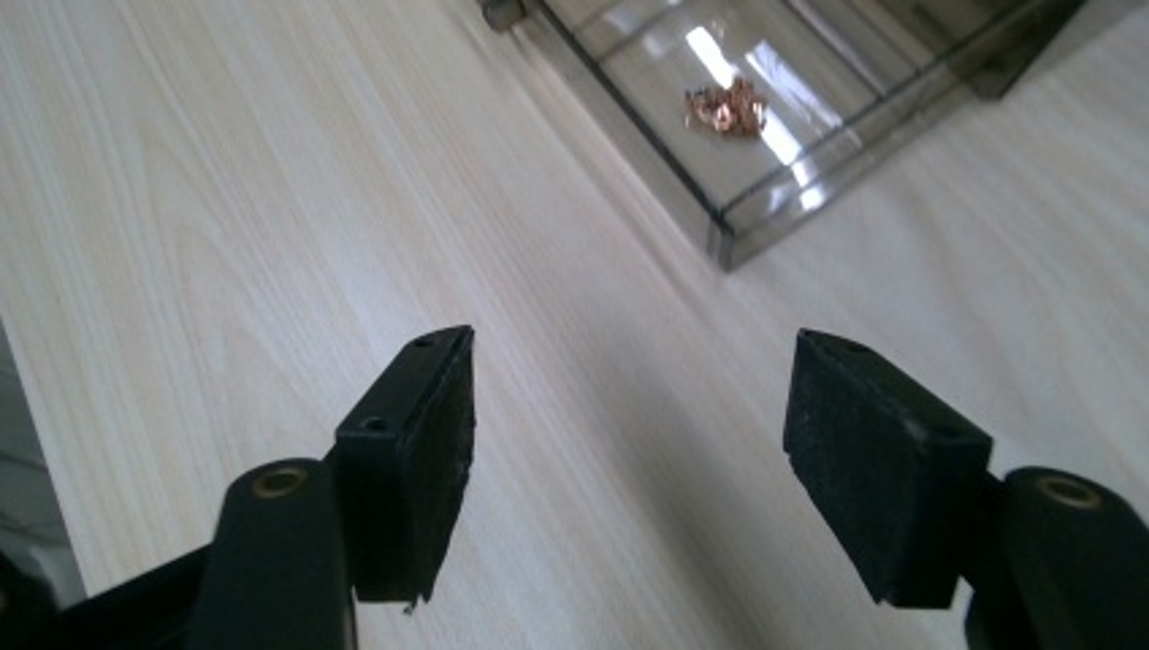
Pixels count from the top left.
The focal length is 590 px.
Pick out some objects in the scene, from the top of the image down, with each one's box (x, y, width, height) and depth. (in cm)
clear plastic tray: [528, 0, 553, 268]; 16.9 cm
copper metal piece: [686, 76, 81, 59]; 17.1 cm

